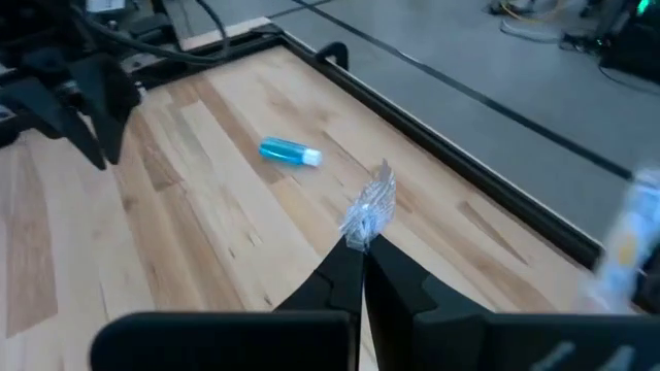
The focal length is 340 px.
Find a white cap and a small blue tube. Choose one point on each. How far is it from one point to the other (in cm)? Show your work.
White cap: pixel (312, 156), depth ~ 47.3 cm
Small blue tube: pixel (281, 149), depth ~ 48.7 cm
Gap in the image plane ~ 4.8 cm
Depth gap = 48.7 - 47.3 = 1.4 cm
Straight-line distance = sqrt(gap in the image plane**2 + depth gap**2) = sqrt(4.8**2 + 1.4**2) = 5.0 cm
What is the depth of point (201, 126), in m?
0.565
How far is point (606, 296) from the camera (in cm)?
22.1
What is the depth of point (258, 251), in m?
0.392
